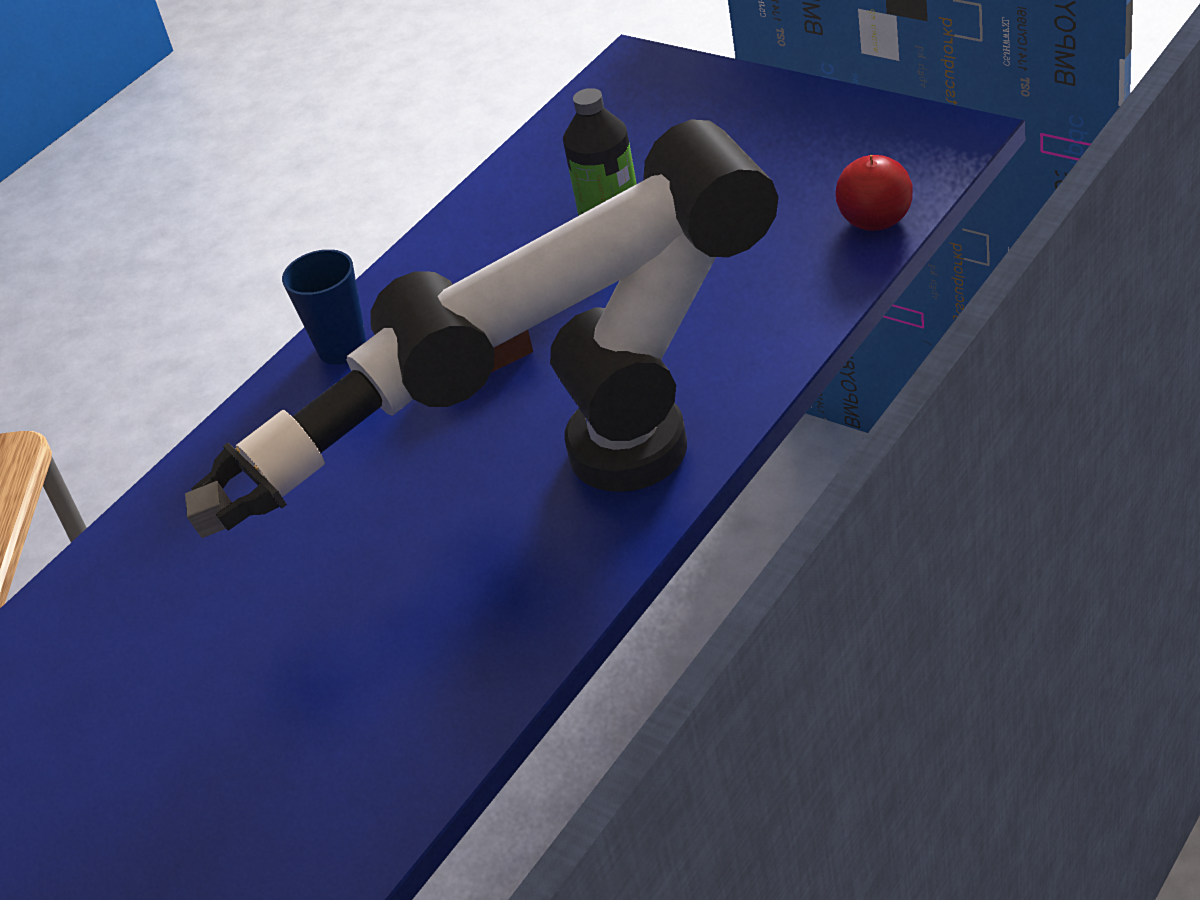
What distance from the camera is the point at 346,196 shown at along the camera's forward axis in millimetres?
3690

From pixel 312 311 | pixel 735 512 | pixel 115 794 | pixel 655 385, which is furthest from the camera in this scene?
pixel 735 512

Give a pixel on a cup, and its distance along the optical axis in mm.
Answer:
(327, 302), 1904 mm

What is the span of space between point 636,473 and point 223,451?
1.209ft

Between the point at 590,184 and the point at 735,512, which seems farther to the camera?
the point at 735,512

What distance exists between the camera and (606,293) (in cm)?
198.3

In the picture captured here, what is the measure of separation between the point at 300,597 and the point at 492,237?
53.3 cm

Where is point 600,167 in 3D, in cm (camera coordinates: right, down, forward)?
(0.1, -29.4, 199.6)

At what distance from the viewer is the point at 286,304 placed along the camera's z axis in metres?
3.465

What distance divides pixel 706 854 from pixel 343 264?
0.951m

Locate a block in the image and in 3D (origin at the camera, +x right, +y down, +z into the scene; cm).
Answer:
[206, 508], at (-33.2, 4.9, 162.1)

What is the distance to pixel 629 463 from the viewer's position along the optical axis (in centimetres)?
173.9

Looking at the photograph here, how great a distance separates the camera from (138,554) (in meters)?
1.807

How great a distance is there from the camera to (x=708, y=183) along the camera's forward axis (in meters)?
1.595

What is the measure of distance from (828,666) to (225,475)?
2.138 ft

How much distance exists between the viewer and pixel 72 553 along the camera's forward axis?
1.823m

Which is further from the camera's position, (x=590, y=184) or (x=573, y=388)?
(x=590, y=184)

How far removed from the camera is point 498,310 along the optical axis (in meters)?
1.659

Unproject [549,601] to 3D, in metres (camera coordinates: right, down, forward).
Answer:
(-0.044, 0.132, 1.677)
